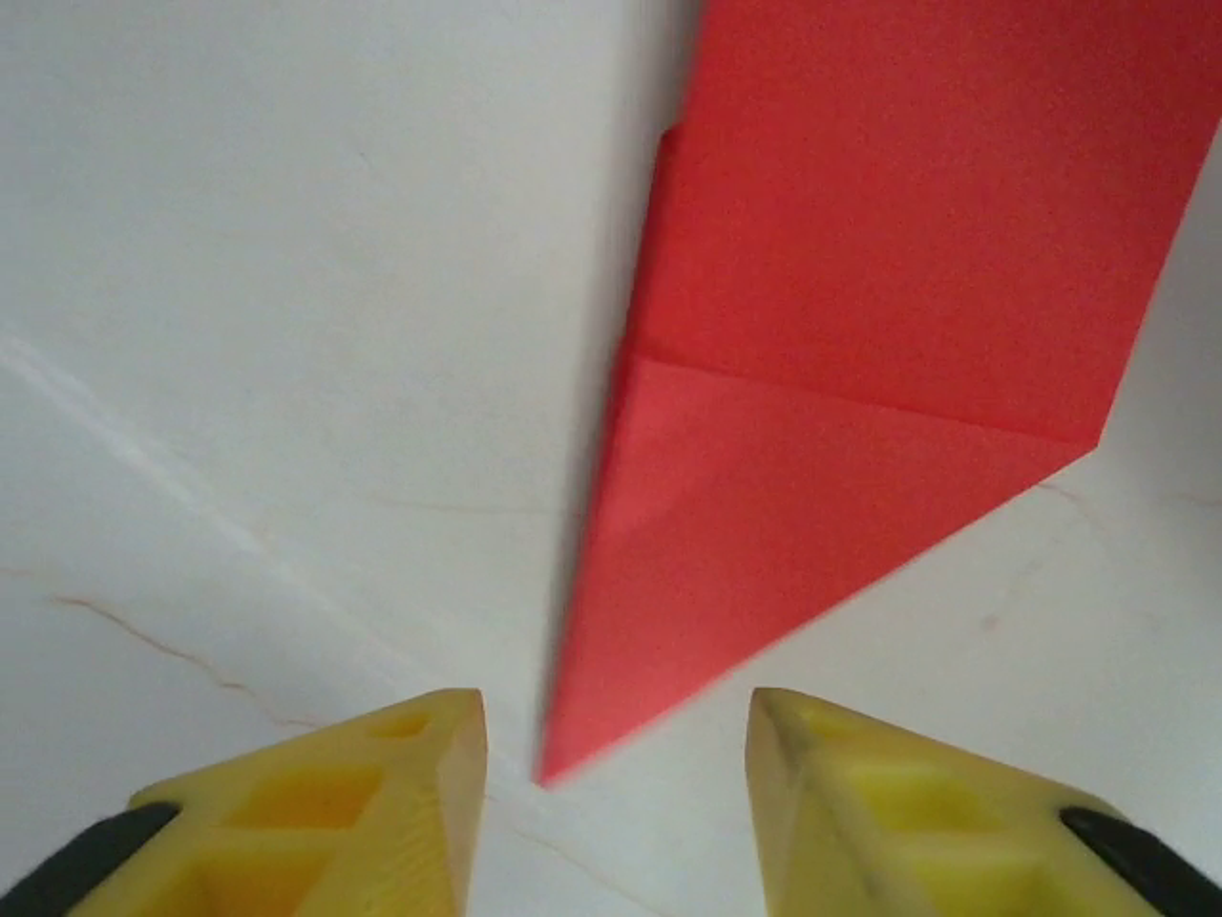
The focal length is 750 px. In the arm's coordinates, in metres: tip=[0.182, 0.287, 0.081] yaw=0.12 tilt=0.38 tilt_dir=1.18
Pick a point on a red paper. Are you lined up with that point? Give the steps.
Red paper: pixel (860, 344)
Spot straight below the gripper: (555, 573)
Gap right in the image ≈ 0.066 m
Gap up in the image ≈ 0.048 m
Image right, in the arm's axes = (cos(yaw), sin(yaw)) = (cos(0.12), sin(0.12)) = (0.993, 0.120)
Image up, in the arm's axes = (-sin(yaw), cos(yaw)) = (-0.120, 0.993)
Move = gap right × image right + gap up × image up = 0.066 × (0.993, 0.120) + 0.048 × (-0.120, 0.993) = (0.060, 0.056) m
New position = tip + move = (0.182, 0.287) + (0.060, 0.056) = (0.242, 0.343) m
Distance to move = √(0.060² + 0.056²) = 0.082 m
Lined up (within 0.02 m)? 0.082 ≥ 0.02, so no
